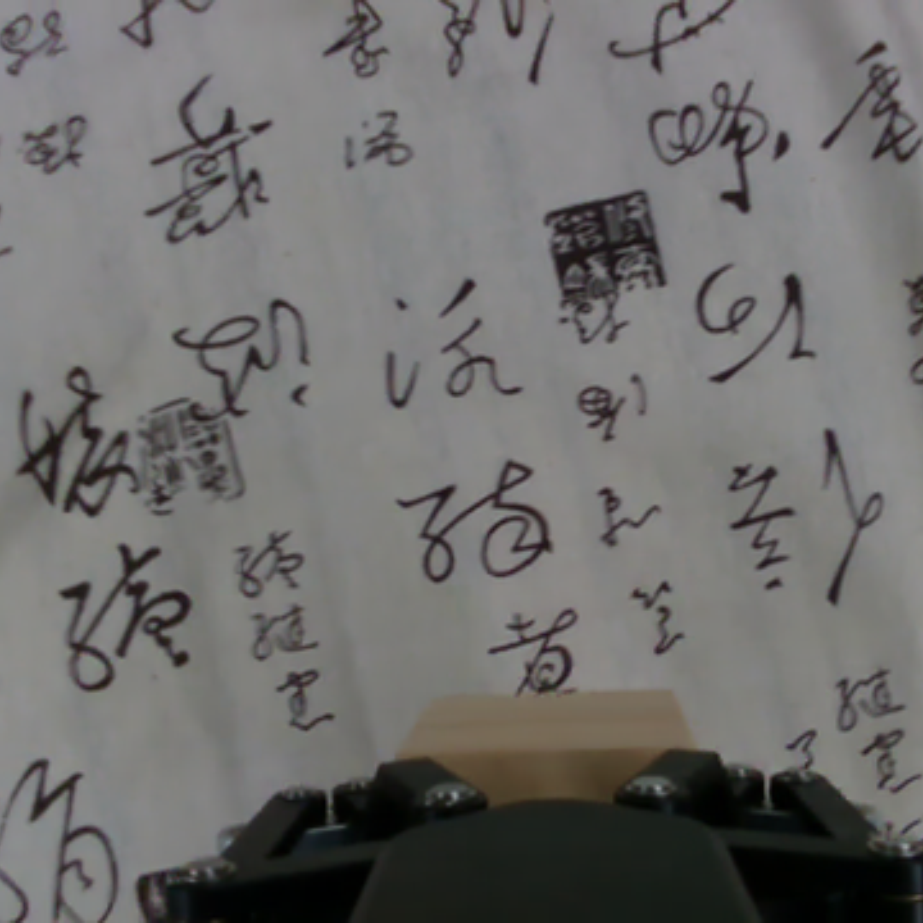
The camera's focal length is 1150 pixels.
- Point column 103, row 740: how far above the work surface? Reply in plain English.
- Its height is 0.000 meters.
